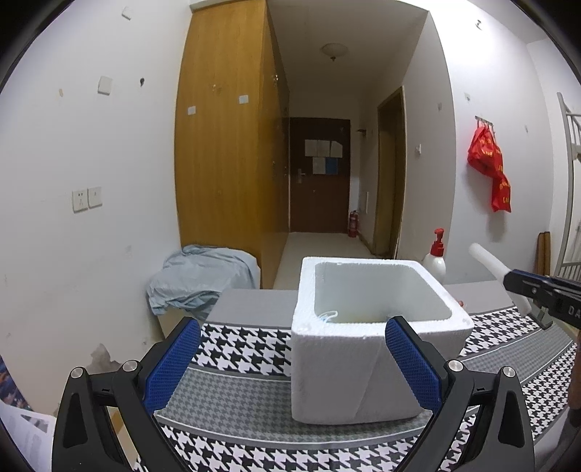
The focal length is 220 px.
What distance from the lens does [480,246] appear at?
123.4 centimetres

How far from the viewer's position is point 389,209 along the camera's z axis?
8.873ft

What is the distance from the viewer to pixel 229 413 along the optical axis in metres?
0.235

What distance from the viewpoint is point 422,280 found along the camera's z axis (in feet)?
0.846

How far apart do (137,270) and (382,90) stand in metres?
3.111

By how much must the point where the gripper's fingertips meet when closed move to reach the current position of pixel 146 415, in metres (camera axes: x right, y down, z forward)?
(-0.042, 0.013, -0.089)

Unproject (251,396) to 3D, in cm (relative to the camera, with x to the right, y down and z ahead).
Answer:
(-5.9, 20.5, 26.7)

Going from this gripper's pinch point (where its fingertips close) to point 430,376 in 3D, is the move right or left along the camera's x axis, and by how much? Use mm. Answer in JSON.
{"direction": "right", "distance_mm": 52}

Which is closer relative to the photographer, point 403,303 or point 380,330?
point 380,330

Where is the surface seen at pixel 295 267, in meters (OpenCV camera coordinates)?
(0.032, 0.169, 2.597)

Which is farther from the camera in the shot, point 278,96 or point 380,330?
point 278,96

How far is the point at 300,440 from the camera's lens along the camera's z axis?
0.658ft

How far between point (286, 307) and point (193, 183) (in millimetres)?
1209

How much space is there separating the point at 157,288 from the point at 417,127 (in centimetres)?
228.5

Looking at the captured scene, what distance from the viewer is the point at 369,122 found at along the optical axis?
2.805 metres

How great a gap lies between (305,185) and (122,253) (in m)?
3.305

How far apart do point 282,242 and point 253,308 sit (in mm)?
2390

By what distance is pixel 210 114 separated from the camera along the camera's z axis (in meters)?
1.174

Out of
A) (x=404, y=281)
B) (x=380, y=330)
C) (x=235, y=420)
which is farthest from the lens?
(x=404, y=281)

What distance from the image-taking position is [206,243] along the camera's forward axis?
1.471 metres

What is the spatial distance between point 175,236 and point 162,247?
179 millimetres

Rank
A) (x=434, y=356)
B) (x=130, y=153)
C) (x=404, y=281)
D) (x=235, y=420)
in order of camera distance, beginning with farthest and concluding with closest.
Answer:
(x=130, y=153) > (x=404, y=281) > (x=235, y=420) > (x=434, y=356)

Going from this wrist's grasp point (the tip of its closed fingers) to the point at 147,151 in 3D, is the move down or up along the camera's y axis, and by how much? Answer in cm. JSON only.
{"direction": "up", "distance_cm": 60.9}

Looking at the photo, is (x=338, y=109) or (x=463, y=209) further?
(x=338, y=109)

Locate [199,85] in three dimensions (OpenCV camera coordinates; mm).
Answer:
(-627, -1124, 1095)

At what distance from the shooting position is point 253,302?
1.671 feet

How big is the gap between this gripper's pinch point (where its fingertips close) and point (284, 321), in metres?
0.330
